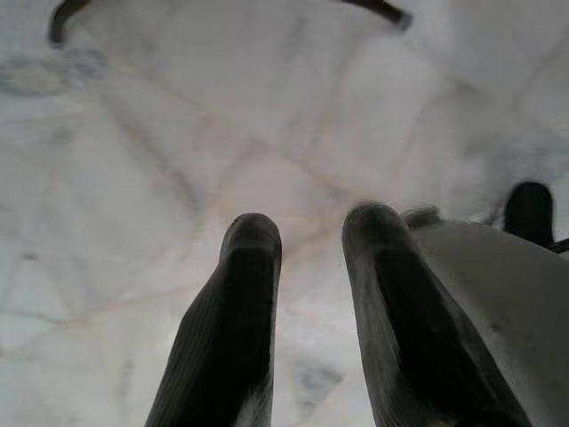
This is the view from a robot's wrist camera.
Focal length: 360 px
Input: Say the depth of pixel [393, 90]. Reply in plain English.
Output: I'd say 605 millimeters.
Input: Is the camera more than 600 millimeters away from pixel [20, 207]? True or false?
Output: True
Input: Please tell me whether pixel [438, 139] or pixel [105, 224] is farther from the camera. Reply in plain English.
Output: pixel [105, 224]
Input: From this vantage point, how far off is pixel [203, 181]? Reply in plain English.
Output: 664 millimeters.
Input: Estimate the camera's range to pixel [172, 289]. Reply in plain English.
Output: About 697 millimeters.
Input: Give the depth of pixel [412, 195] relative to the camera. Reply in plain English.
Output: 617 millimeters or so.
